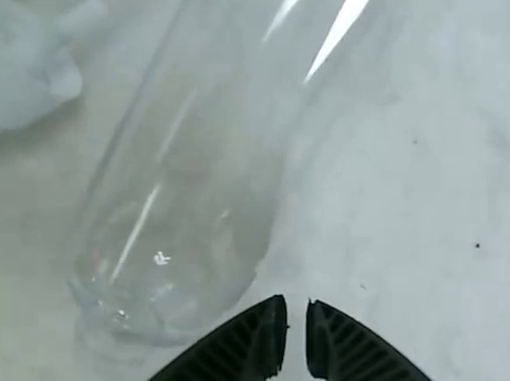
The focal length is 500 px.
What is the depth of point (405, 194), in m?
0.13
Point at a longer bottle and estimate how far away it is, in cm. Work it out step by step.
Location: (178, 213)
Edge pixels: (130, 107), (281, 172)
Size in the image = sqrt((281 - 130)**2 + (172 - 107)**2) = 164 px
Real size ~ 4.1 cm
Distance from the camera = focal length * real size / size in the image = 500 * 4.1 / 164 = 12.5 cm
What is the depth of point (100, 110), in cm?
12.7
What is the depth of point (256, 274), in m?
0.14
